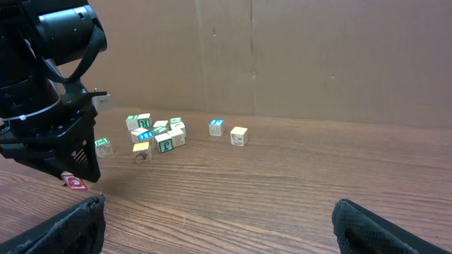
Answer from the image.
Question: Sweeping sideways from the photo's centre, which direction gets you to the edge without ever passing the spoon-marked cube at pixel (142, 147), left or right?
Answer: right

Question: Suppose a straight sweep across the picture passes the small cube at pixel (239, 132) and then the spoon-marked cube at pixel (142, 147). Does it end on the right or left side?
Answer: left

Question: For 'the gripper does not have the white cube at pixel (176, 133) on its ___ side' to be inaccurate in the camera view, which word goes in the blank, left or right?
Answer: left

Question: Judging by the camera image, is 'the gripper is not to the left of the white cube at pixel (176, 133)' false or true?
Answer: true

